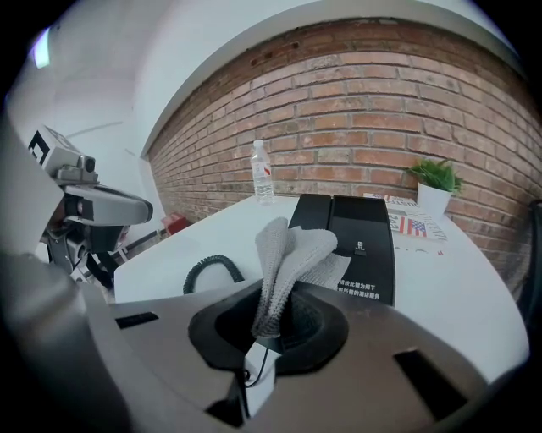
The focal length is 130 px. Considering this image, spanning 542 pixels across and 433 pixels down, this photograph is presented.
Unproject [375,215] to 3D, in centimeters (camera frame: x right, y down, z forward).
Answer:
(12.3, 0.0, 12.8)

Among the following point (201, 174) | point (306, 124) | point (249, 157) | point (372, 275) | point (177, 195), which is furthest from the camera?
point (177, 195)

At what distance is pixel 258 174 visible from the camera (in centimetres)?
41.8

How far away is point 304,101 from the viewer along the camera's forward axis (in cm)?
35.8

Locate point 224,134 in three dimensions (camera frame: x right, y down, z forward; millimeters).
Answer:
(-251, -431, 591)

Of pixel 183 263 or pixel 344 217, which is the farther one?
pixel 183 263

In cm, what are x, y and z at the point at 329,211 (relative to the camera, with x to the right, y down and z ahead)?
(7.4, -0.6, 15.5)

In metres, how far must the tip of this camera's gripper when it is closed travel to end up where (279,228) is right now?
0.047

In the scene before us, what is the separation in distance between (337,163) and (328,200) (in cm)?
31.4

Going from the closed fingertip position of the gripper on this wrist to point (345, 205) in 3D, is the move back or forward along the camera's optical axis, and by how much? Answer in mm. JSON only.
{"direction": "forward", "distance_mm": 45}

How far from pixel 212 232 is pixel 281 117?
1.574ft

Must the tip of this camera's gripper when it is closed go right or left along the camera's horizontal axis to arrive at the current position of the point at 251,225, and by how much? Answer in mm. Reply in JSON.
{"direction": "left", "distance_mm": 50}

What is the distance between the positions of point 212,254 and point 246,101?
25.06 inches

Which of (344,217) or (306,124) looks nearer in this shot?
(344,217)

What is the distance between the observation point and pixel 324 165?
1.377ft

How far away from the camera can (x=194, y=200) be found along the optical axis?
41.14 inches

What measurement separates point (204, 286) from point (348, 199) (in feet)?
0.796

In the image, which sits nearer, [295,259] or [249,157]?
[295,259]

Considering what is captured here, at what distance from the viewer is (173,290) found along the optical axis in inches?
6.26

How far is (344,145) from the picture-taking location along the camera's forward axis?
0.359m

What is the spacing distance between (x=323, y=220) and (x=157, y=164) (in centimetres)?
218.5

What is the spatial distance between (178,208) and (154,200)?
111.1cm

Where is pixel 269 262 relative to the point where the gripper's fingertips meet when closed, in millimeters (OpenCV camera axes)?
(5, -15, -7)

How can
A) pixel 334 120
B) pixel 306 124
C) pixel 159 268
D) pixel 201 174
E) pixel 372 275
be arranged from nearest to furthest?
pixel 372 275 < pixel 159 268 < pixel 334 120 < pixel 306 124 < pixel 201 174

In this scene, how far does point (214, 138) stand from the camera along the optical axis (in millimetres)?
638

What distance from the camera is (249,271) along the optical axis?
0.195 m

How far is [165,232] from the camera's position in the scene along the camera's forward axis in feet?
6.671
